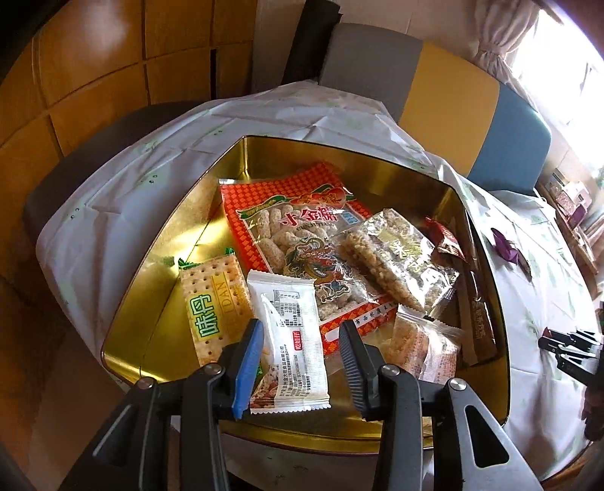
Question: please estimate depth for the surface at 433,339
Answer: 0.135m

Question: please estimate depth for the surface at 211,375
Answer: 0.069m

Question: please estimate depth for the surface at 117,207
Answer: 0.214m

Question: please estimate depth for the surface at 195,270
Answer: 0.168m

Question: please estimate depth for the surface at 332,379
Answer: 0.148m

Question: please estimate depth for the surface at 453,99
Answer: 0.592m

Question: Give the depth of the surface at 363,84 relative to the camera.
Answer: 0.704m

